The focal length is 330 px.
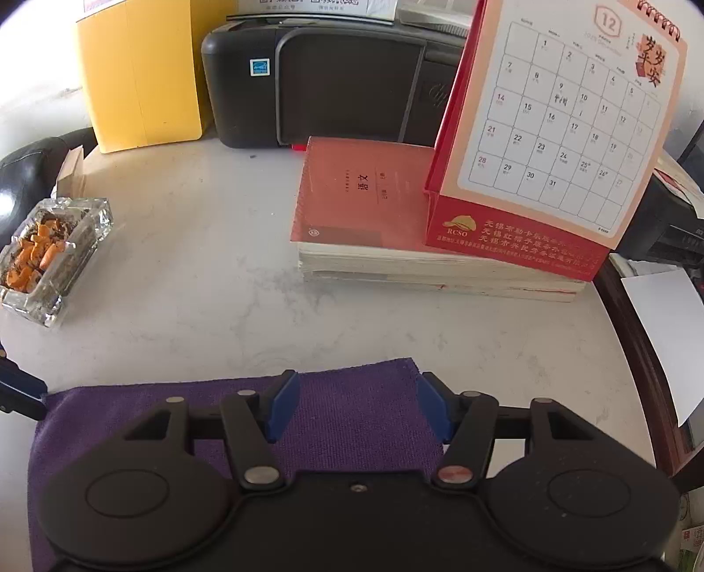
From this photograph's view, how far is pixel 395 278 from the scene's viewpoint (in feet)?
0.815

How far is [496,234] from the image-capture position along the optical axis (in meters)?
0.231

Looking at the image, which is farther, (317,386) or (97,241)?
(97,241)

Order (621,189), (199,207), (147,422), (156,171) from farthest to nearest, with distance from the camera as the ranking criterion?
(156,171) → (199,207) → (621,189) → (147,422)

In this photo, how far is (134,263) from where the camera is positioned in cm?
24.3

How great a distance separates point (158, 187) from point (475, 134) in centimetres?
33.0

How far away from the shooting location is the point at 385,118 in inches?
12.38

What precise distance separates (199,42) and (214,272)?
0.987 feet

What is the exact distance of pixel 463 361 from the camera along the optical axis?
22.8 centimetres

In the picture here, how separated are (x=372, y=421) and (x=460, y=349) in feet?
0.284

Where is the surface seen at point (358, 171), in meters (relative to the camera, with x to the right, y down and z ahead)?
(-0.001, -0.123, 0.291)

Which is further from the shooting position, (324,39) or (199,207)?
(199,207)

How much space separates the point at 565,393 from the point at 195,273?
0.318 metres

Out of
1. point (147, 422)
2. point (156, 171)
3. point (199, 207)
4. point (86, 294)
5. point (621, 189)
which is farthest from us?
point (156, 171)

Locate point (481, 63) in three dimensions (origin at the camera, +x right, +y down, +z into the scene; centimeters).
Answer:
(7.3, -14.3, 14.7)

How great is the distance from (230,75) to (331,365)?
0.305 m

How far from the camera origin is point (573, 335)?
0.254 metres

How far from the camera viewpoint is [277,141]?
0.334m

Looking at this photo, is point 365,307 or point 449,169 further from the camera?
point 365,307

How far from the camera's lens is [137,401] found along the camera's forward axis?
0.583 ft

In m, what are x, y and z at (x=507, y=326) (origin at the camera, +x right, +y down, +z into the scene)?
(0.121, 0.019, 0.250)

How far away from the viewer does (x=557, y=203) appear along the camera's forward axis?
7.90 inches

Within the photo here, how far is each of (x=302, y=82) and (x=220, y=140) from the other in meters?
0.140
